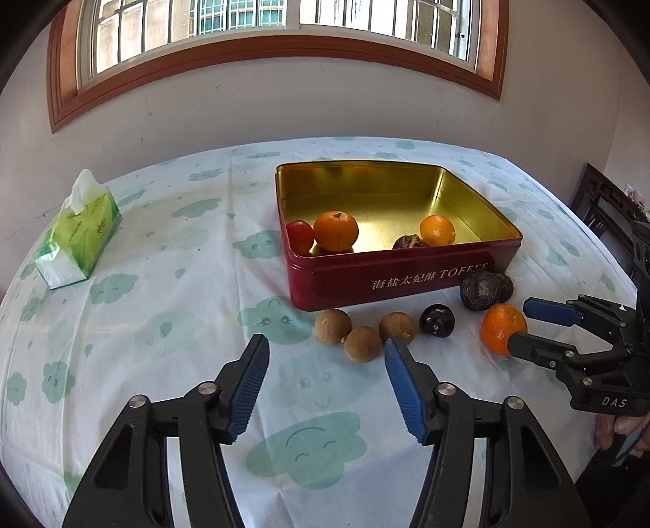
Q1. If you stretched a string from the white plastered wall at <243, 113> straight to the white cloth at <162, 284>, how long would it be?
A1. 54.8 centimetres

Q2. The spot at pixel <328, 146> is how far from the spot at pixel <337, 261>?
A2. 42.8 centimetres

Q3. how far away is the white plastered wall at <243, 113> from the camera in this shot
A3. 53.0 centimetres

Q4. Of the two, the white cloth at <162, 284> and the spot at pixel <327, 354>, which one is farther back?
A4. the white cloth at <162, 284>

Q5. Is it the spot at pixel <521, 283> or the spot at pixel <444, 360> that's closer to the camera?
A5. the spot at pixel <444, 360>

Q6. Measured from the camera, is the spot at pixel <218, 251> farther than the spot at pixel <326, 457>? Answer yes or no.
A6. yes

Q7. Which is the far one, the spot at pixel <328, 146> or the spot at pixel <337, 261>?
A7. the spot at pixel <328, 146>

